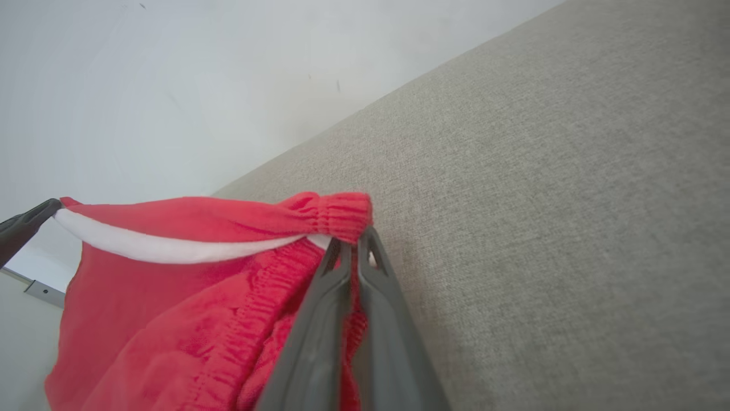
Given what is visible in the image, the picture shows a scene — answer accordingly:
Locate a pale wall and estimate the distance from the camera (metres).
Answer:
(171,75), 0.472 metres

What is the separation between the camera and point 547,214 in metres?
0.111

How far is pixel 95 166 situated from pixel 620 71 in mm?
853

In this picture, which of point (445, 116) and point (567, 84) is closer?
point (567, 84)

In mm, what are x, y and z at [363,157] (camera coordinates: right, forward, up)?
(-2, 216, 54)

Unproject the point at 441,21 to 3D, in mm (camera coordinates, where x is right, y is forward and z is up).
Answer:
(110, 406, 304)

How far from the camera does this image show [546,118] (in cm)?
14.5

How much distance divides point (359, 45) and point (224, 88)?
24.5cm

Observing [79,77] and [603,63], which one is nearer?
[603,63]

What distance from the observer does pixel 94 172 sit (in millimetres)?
597

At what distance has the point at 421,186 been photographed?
0.159 m

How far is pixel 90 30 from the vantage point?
429mm

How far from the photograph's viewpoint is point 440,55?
0.437 meters

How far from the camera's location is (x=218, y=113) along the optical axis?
0.514 metres

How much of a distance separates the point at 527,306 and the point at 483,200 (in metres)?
0.054

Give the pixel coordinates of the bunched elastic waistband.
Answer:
(339, 213)

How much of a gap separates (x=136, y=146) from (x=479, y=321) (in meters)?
0.715

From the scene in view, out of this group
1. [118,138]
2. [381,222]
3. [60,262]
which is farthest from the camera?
[60,262]

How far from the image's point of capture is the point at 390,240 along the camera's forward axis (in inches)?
5.67
